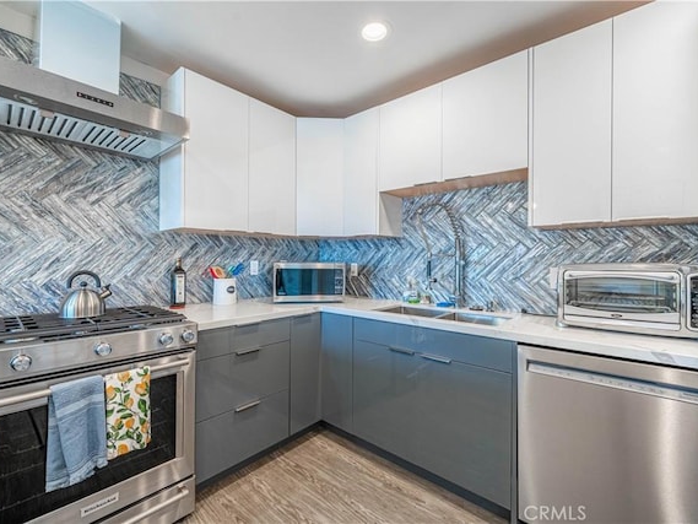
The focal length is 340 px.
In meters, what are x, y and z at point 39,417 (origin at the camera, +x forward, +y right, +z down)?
(1.16, -1.09, 0.55)

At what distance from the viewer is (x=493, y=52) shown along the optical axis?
2.00 m

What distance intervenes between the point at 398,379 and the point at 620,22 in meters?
1.98

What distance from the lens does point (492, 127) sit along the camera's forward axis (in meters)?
1.87

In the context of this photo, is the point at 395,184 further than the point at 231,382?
Yes

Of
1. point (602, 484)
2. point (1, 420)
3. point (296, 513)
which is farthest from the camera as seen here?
point (296, 513)

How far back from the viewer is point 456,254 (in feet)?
7.54

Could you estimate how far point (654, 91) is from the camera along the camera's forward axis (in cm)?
146

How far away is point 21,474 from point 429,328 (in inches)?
68.7

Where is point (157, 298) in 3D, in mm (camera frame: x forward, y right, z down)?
(2129, -1227, 235)

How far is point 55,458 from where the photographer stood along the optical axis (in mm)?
1168

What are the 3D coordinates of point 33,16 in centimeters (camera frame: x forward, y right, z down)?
(165, -158, -123)

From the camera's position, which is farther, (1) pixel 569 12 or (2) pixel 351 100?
(2) pixel 351 100

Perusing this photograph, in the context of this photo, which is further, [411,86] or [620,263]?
[411,86]

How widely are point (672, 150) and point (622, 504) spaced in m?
1.40

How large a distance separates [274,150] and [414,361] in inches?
66.8

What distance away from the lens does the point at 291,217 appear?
2546mm

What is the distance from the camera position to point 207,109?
2008mm

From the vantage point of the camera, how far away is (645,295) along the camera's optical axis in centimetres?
147

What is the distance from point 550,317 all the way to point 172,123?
228cm

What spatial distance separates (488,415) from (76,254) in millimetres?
2282

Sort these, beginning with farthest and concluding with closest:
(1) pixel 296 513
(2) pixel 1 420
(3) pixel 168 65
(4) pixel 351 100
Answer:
(4) pixel 351 100 → (3) pixel 168 65 → (1) pixel 296 513 → (2) pixel 1 420

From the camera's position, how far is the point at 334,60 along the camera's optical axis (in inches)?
80.8
